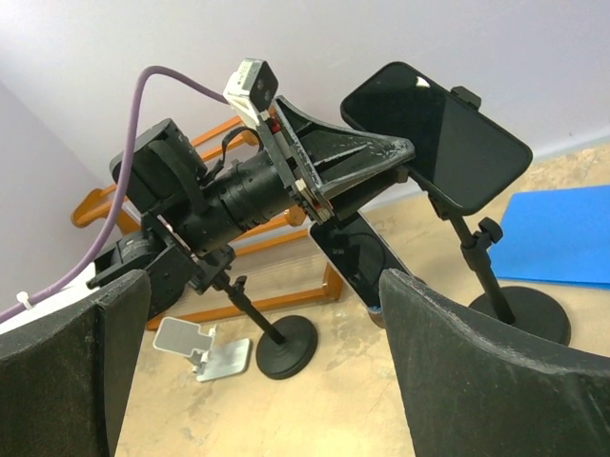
Distance of the phone at (x=473, y=157) from the gripper fingertips?
Options: 11.1 cm | 24.2 cm
-> 24.2 cm
